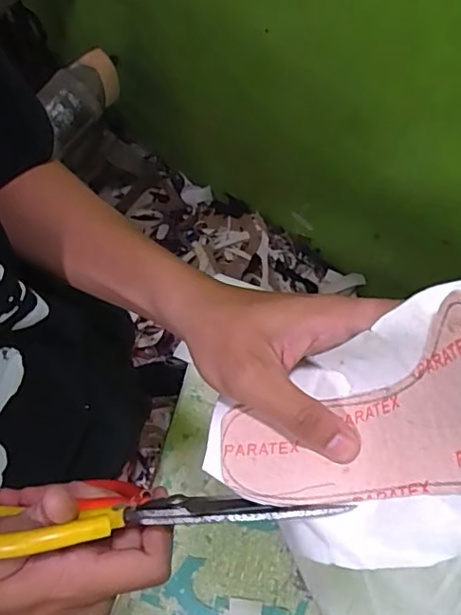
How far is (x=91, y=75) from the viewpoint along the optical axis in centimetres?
112.4

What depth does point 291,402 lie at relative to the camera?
257 mm

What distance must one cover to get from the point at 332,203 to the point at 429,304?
3.368 ft

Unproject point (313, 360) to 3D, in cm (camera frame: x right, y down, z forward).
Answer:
(4.4, 2.8, 29.4)

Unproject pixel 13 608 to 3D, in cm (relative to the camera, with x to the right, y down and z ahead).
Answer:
(-10.8, 15.0, 26.3)

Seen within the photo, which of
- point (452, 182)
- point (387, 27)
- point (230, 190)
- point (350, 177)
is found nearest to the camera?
point (387, 27)

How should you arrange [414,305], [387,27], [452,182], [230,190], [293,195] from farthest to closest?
1. [230,190]
2. [293,195]
3. [452,182]
4. [387,27]
5. [414,305]

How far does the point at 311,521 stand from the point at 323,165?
0.978 meters

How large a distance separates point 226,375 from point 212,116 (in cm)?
109.9

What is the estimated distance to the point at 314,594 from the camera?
2.214 feet

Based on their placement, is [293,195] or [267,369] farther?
[293,195]

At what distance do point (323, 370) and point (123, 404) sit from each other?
0.358 m

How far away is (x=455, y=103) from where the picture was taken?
812 millimetres

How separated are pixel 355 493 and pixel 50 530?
0.143 metres

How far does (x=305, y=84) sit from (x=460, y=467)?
0.890 meters

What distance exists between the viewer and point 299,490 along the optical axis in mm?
261

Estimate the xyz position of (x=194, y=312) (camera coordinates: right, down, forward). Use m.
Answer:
(-0.019, 0.003, 0.292)

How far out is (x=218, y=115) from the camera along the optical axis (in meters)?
1.246

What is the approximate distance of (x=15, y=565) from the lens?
0.263 metres

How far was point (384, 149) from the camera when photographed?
0.980m

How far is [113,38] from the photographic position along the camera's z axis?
3.947 ft

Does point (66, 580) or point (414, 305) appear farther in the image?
point (66, 580)

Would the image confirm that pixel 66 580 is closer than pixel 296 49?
Yes
